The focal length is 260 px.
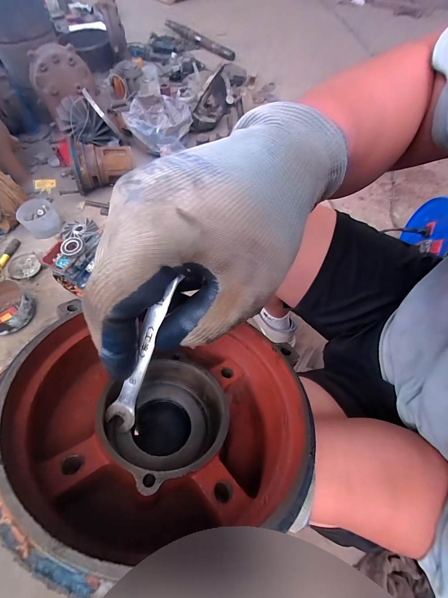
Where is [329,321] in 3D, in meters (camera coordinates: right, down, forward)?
(0.192, 0.043, 0.491)

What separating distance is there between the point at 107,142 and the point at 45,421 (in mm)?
1795

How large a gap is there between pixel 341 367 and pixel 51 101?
6.048ft

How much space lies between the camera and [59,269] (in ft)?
2.572

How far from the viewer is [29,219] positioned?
1.140 meters

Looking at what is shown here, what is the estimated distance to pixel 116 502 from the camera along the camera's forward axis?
0.128m

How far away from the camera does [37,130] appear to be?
159.0cm

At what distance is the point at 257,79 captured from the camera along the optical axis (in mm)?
1983

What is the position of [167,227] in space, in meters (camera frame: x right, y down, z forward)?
(-0.023, -0.029, 0.104)

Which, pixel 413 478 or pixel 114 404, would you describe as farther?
pixel 413 478

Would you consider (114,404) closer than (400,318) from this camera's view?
Yes

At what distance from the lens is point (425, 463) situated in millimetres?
255

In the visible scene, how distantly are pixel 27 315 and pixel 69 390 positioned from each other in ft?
3.123

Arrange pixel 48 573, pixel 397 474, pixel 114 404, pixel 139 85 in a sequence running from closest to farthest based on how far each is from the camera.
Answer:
1. pixel 48 573
2. pixel 114 404
3. pixel 397 474
4. pixel 139 85

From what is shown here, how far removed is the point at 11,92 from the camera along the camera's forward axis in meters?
1.392

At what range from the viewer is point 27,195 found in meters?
1.234

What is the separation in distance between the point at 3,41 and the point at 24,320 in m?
1.608

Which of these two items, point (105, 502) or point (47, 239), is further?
point (47, 239)

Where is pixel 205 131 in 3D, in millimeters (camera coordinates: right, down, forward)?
(-125, -1033, 1634)

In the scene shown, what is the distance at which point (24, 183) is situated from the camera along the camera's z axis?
135.6 cm

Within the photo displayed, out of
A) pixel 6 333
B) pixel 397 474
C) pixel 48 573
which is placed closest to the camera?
pixel 48 573

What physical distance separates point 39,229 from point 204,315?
1330 mm

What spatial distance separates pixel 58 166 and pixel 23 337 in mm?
1027
